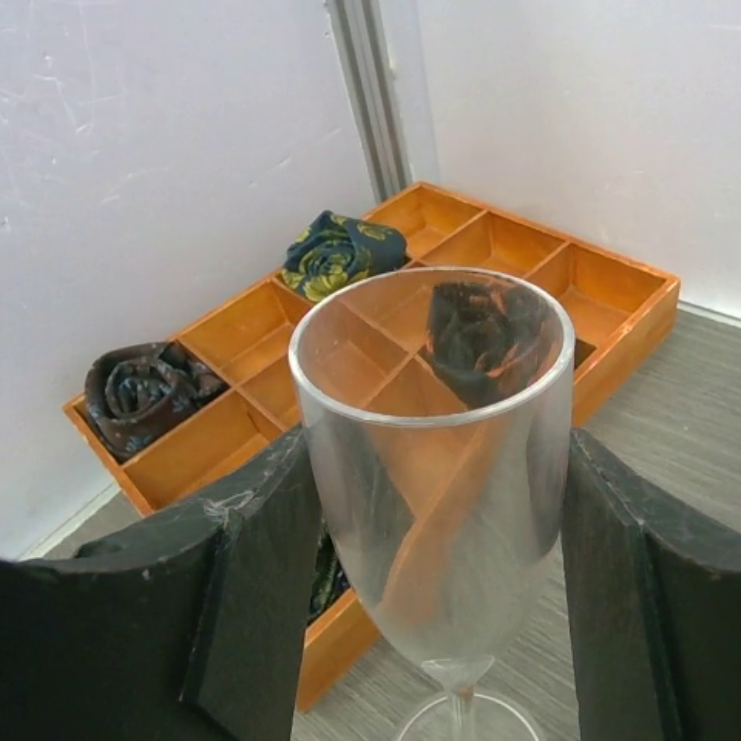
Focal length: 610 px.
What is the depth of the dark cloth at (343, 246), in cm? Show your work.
True size ~ 9.0 cm
Edges: (281, 272), (390, 228)
Size in pixels = sqrt((390 - 281)**2 + (272 - 228)**2) = 118 px
Depth = focal length * true size / size in pixels = 610 * 9.0 / 118 = 46.5 cm
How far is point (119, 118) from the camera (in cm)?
38.6
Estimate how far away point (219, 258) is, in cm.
48.2
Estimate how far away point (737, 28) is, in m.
0.344
